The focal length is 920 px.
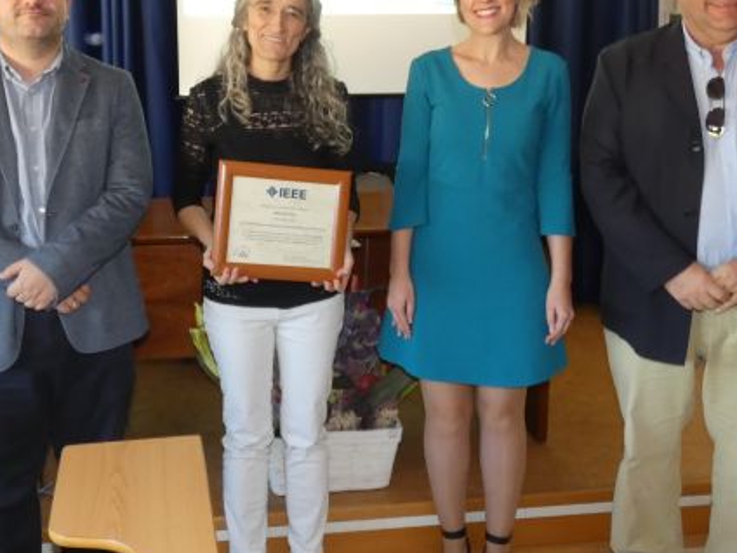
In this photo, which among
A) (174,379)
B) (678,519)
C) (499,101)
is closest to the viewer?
(499,101)

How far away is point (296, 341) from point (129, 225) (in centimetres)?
45

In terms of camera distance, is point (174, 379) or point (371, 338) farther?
point (174, 379)

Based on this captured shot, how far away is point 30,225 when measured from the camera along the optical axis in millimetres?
1898

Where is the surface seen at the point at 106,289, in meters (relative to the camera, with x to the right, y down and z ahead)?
(-0.58, 0.03, 1.98)

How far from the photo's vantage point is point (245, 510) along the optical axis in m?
2.14

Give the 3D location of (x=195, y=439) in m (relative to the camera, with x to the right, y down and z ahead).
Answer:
(-0.29, 0.27, 1.54)

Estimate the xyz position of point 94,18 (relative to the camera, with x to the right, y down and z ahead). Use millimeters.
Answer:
(-1212, -1143, 3921)

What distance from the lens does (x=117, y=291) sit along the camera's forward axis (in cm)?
200

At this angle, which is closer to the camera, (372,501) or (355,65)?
(372,501)

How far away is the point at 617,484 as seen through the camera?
238 centimetres

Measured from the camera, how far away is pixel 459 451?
2.27 meters

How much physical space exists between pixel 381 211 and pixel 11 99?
1.50m

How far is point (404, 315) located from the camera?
2.16 metres

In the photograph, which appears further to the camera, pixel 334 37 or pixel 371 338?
pixel 334 37

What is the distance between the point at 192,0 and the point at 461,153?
2.39 metres

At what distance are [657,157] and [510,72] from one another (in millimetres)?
382

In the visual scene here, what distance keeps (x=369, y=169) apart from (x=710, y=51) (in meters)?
0.80

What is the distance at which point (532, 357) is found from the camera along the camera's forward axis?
2.15 meters

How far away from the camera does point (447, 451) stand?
7.38 ft

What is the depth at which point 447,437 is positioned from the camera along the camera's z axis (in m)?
2.24

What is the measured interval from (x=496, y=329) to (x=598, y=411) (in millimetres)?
1306

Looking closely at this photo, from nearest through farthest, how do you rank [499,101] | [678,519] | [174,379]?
[499,101], [678,519], [174,379]
